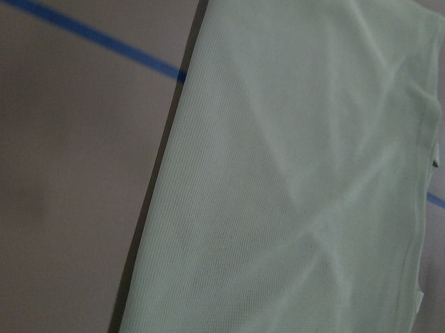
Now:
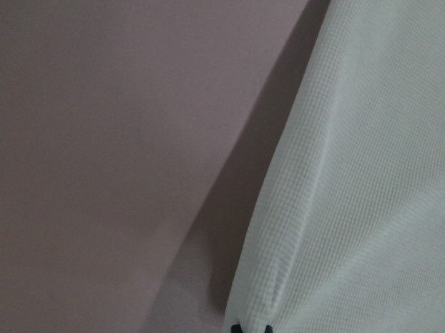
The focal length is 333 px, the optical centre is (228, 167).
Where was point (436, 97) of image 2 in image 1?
[257, 250]
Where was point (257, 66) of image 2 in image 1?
[108, 289]
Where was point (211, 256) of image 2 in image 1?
out of view
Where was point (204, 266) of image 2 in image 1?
out of view
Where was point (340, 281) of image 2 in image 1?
out of view
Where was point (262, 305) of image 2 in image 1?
out of view
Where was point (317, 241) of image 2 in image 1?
out of view
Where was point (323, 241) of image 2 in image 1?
out of view
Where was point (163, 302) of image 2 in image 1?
out of view
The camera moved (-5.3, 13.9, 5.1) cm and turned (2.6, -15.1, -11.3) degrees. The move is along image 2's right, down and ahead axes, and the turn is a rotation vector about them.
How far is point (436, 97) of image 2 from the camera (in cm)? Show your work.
In image 1: (257, 250)
Lens distortion: small
Corrected for the turn = (257, 250) rotated by (-2.6, 15.1, 11.3) degrees = (330, 285)
Parallax in y = 285 − 97 = 188 px
Pixels from centre = 285 − 167 = 118 px
Depth = (focal length × move down − pixels from centre × move ahead) / parallax = (333 × 13.9 − 118 × 5.1) / 188 = (4628.7 − 601.8) / 188 = 4026.9 / 188 = 21.4 cm
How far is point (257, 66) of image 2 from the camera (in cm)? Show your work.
In image 1: (108, 289)
Lens distortion: small
Corrected for the turn = (108, 289) rotated by (-2.6, 15.1, 11.3) degrees = (177, 281)
Parallax in y = 281 − 66 = 215 px
Pixels from centre = 281 − 167 = 114 px
Depth = (focal length × move down − pixels from centre × move ahead) / parallax = (333 × 13.9 − 114 × 5.1) / 215 = (4628.7 − 581.4) / 215 = 4047.3 / 215 = 18.8 cm
